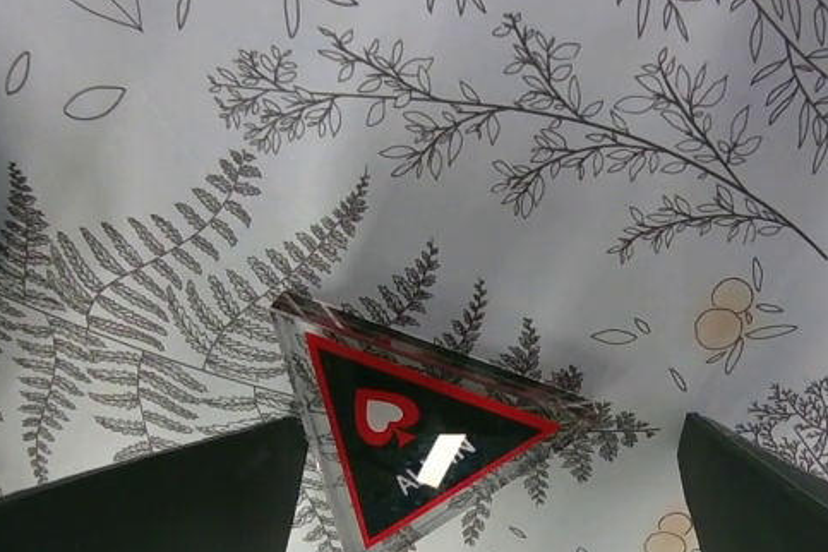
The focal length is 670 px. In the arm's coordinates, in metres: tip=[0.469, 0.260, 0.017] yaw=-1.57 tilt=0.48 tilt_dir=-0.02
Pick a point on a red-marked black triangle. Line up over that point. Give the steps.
Red-marked black triangle: pixel (419, 438)
Where the gripper would land: (488, 433)
Error right in the image ≈ -0.015 m
Error up in the image ≈ 0.002 m
Image right, in the arm's axes = (cos(yaw), sin(yaw)) = (cos(-1.57), sin(-1.57)) = (0.001, -1.000)
Image up, in the arm's axes = (-sin(yaw), cos(yaw)) = (1.000, 0.001)
Move = error right · image right + error up · image up = -0.015 · (0.001, -1.000) + 0.002 · (1.000, 0.001) = (0.002, 0.015) m
Target = tip + move = (0.469, 0.260) + (0.002, 0.015) = (0.471, 0.275) m
Length of the move = √(0.002² + 0.015²) = 0.015 m
Lined up already (within 0.02 m)? 0.015 < 0.02, so yes
